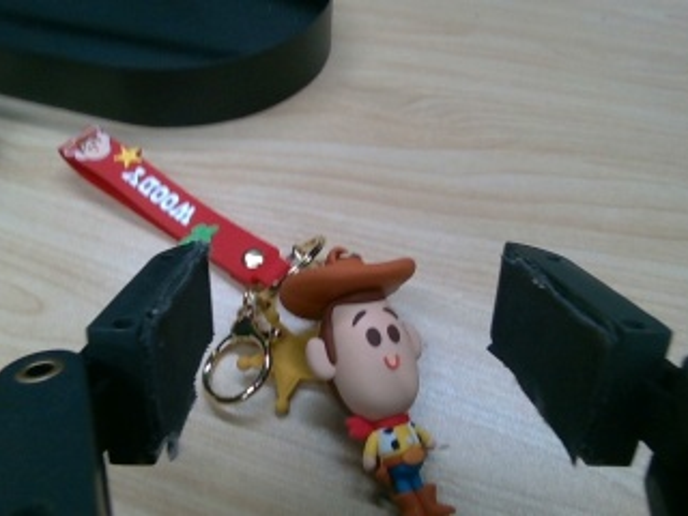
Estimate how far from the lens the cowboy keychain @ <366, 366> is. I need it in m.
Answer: About 0.121 m
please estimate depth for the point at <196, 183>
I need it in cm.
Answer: About 18.7 cm
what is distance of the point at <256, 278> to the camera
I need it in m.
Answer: About 0.153 m
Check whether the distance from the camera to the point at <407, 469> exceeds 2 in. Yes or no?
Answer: Yes
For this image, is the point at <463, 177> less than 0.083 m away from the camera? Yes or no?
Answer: No
